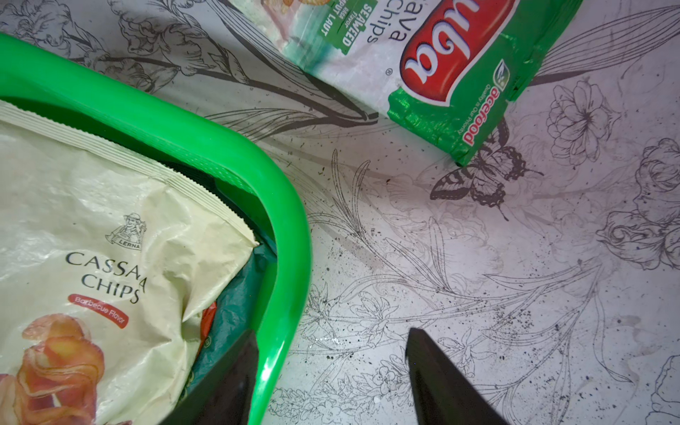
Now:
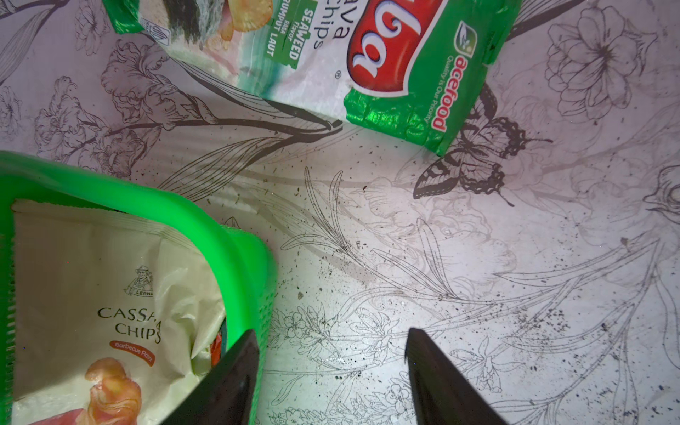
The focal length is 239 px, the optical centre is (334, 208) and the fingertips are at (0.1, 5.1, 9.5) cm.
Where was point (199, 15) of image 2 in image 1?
out of view
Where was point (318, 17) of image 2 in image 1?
[376, 15]
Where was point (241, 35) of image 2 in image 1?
[300, 5]
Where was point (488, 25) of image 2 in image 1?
[516, 70]
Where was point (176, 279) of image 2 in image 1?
[174, 234]
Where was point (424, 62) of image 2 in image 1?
[467, 83]
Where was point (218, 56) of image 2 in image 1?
[275, 17]
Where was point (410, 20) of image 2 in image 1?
[462, 45]
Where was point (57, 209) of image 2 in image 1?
[42, 123]
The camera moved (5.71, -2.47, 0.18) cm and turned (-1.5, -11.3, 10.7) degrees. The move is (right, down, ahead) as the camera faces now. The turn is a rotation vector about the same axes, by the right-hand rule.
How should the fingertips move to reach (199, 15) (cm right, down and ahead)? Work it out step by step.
Same point in image 1: out of view, so can't triangulate
Estimated depth ≈ 17.7 cm
Right of the camera ≈ -10.0 cm
Down from the camera ≈ -13.3 cm
Offset = (right, down, depth) - fingertips = (-10.0, -13.3, 17.7) - (0.1, 5.1, 9.5) = (-10.1, -18.4, 8.2) cm
Would the fingertips close on that exact spot? no
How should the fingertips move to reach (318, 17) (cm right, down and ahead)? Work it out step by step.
Same point in image 1: (376, 15)
Lens distortion: small
With the camera's turn undone = (376, 15) rotated by (1.5, 11.3, -10.7) degrees = (388, -13)
Parallax in x = 388 - 318 = 70 px
Pixels from centre = 388 - 334 = 54 px
Depth = (focal length · move right - pixels from centre · move ahead) / parallax = (239 · 5.71 - 54 · 0.18) / 70 = (1364.69 - 9.72) / 70 = 1354.97 / 70 = 19.4 cm
Right of the camera ≈ -1.2 cm
Down from the camera ≈ -14.5 cm
Offset = (right, down, depth) - fingertips = (-1.2, -14.5, 19.4) - (0.1, 5.1, 9.5) = (-1.3, -19.6, 9.9) cm
Would the fingertips close on that exact spot? no
